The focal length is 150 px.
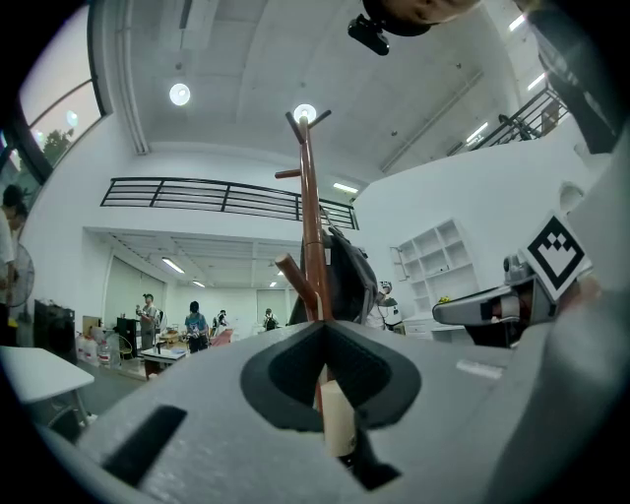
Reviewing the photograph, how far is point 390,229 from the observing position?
102.64 inches

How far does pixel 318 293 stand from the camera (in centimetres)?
19.5

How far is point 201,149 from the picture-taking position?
267.0cm

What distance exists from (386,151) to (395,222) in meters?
3.858

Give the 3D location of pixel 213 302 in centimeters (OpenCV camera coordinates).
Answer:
(-411.6, 205.8, 486.6)

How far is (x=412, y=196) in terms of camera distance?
7.201ft

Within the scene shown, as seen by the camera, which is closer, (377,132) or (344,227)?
(344,227)

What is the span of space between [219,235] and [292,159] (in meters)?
2.785

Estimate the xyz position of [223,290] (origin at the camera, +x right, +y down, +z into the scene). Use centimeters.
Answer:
(-379.0, 164.0, 520.5)

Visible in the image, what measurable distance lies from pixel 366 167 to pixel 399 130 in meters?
1.739

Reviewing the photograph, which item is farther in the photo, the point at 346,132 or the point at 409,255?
the point at 346,132

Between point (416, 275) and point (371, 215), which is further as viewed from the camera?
point (371, 215)

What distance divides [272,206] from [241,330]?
16.212 feet

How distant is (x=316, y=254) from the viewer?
22.1cm

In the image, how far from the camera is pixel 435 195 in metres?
1.830

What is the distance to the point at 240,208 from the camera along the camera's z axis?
2.609m

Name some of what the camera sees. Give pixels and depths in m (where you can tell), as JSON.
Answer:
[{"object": "coat rack pole", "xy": [312, 236], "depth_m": 0.232}, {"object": "cream umbrella handle", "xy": [337, 418]}]

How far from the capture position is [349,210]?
382.5cm
